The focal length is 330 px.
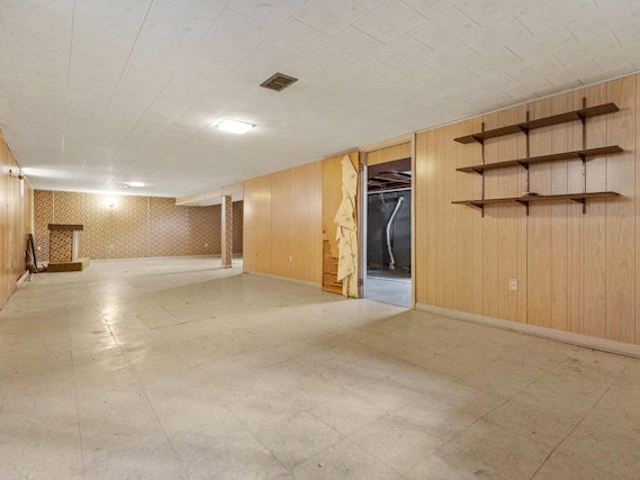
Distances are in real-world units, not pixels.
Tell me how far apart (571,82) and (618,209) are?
1275 millimetres

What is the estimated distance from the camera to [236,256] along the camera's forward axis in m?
15.0

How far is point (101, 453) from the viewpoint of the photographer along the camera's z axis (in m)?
1.63

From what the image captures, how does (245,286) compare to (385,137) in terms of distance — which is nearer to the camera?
(385,137)

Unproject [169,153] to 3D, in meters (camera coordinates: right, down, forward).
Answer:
(-2.75, -1.58, 6.04)

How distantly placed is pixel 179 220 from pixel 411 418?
1367 cm

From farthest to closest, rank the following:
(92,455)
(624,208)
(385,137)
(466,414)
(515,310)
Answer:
(385,137) → (515,310) → (624,208) → (466,414) → (92,455)

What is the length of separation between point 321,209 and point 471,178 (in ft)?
9.94

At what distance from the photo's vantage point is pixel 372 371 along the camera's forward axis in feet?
8.65

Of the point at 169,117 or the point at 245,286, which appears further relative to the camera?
the point at 245,286

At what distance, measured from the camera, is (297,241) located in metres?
7.19

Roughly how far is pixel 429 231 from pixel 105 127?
15.5 feet

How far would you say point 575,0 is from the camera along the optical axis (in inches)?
81.5

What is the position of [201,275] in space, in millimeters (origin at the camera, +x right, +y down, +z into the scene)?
(-2985, 909, 8362)

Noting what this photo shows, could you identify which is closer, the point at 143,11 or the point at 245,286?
the point at 143,11

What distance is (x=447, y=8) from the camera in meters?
2.12

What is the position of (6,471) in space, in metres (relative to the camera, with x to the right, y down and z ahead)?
(-1.42, 1.05, 1.50)

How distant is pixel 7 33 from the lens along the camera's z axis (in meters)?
2.36

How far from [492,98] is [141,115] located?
4.08 meters

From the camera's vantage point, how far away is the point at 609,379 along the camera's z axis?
251cm

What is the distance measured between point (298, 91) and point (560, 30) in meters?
2.19

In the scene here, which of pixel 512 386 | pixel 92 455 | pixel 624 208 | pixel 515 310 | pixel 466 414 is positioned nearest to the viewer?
pixel 92 455

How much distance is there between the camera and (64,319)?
4170mm
